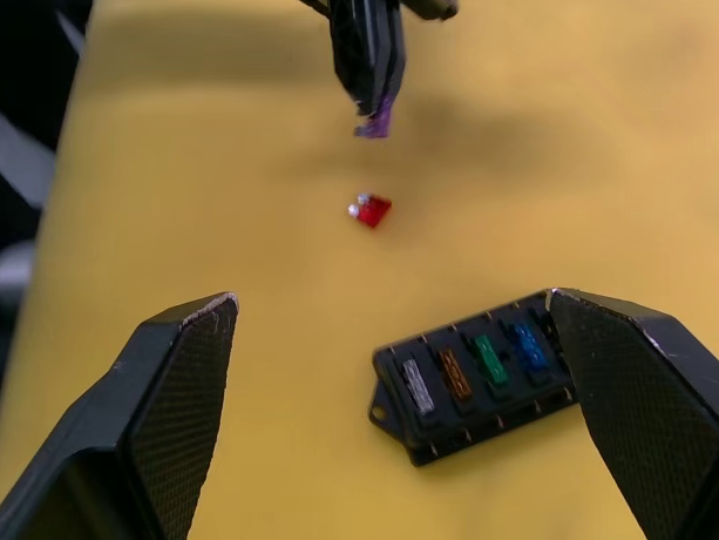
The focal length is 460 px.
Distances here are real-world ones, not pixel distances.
How far does the point at x=372, y=128 sit from the point at x=415, y=456? Reply in plain English. About 145 millimetres.
Report the depth value at the point at x=391, y=443. Reply in plain English. Estimated at 197 millimetres.
Range to the point at x=372, y=128? Reply in plain English. Roughly 215 millimetres from the viewpoint.
How far is the point at x=391, y=443 to the point at x=4, y=410? Reply in plain English. They're about 170 millimetres apart.
